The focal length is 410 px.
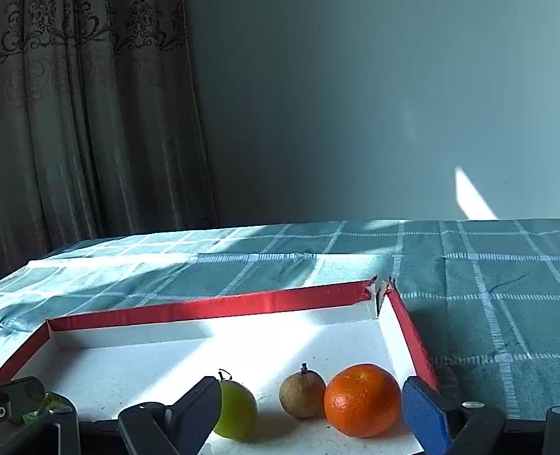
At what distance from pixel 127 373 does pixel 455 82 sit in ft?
3.270

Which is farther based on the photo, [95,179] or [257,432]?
[95,179]

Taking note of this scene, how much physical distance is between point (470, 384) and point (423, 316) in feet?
0.324

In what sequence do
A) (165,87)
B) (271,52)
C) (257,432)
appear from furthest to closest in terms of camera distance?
(165,87), (271,52), (257,432)

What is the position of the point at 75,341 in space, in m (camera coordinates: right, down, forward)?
(-0.201, 0.103, 0.351)

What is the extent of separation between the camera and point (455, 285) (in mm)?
376

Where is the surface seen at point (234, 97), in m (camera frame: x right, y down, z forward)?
(-0.157, -0.441, 1.337)

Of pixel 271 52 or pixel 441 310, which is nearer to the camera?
pixel 441 310

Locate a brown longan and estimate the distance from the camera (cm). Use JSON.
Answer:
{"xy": [301, 395], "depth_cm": 22.6}

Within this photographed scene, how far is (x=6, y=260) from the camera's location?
0.932 metres

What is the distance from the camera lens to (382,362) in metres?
0.274

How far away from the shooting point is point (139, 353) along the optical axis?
331mm

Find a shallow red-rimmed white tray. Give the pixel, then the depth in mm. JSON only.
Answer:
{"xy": [207, 305], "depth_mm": 343}

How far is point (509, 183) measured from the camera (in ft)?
3.057

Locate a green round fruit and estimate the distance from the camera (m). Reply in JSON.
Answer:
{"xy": [237, 410], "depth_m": 0.215}

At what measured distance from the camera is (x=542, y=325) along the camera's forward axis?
0.281 m

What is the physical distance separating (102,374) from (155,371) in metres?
0.052

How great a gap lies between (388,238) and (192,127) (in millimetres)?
1051

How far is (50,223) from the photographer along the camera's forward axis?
3.217 ft

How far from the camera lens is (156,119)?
4.236 ft
